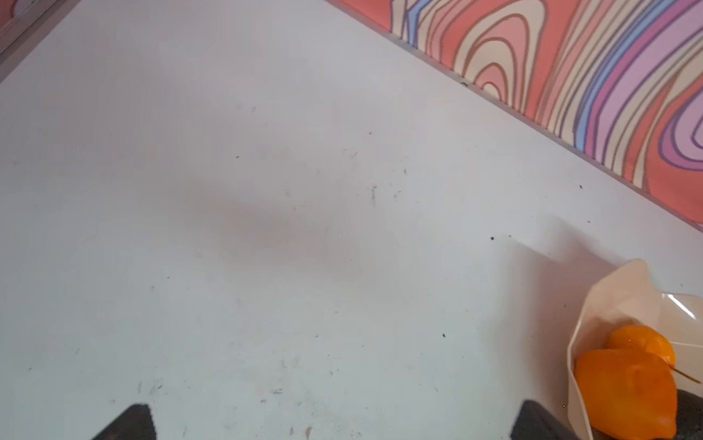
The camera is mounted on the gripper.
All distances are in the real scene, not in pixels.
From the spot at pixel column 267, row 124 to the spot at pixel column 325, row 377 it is 217 mm.
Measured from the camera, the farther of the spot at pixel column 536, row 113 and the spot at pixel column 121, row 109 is the spot at pixel column 536, row 113.
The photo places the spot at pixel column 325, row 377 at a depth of 281 mm.
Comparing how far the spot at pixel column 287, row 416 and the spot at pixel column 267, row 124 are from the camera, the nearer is the spot at pixel column 287, row 416.
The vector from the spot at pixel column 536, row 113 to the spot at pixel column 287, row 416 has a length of 504 mm.
